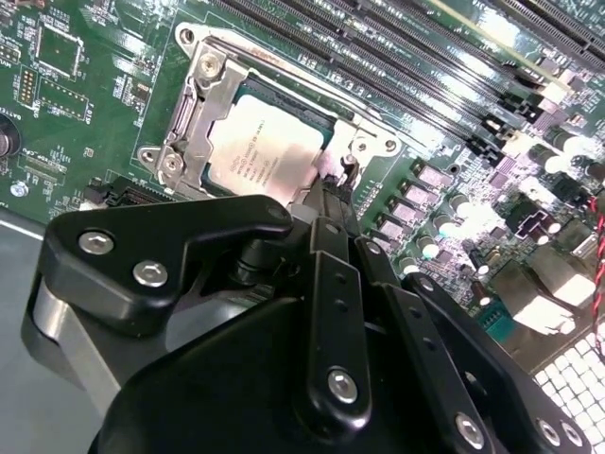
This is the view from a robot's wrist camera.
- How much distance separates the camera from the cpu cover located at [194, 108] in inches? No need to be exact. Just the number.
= 6
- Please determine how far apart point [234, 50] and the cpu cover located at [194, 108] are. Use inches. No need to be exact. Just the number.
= 1
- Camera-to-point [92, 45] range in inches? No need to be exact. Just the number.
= 6
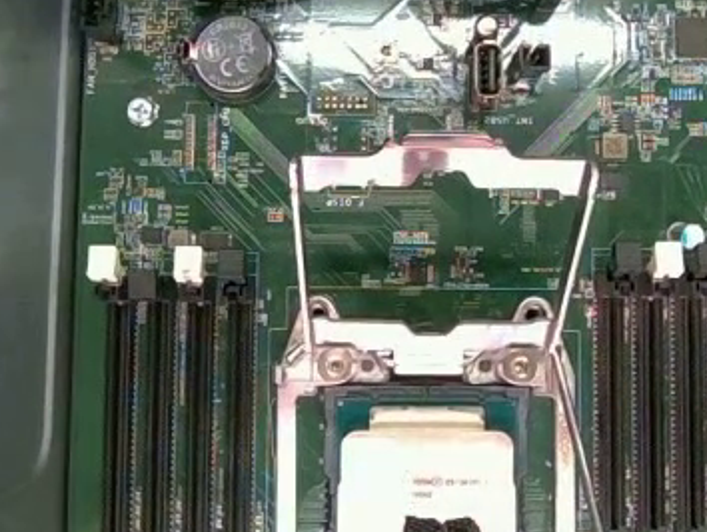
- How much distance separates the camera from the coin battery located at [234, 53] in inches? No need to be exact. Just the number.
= 8
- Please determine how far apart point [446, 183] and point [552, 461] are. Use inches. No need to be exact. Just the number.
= 3
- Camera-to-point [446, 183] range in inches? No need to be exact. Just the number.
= 8
